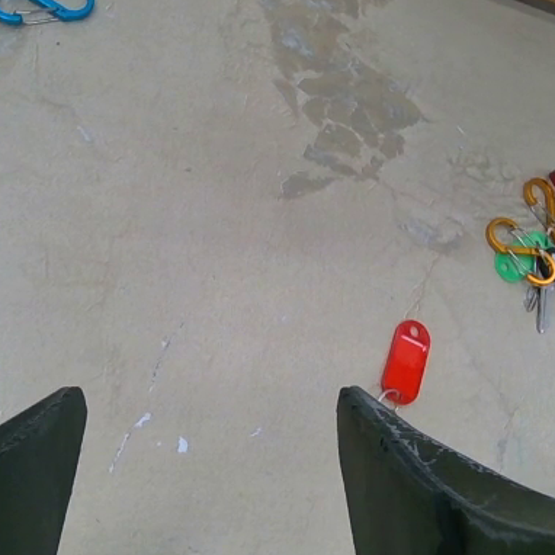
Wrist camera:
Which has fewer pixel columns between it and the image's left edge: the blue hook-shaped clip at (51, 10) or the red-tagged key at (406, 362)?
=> The blue hook-shaped clip.
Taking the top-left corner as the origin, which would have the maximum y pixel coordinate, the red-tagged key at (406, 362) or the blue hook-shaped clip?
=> The red-tagged key.
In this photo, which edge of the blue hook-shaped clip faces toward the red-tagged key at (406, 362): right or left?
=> Right.
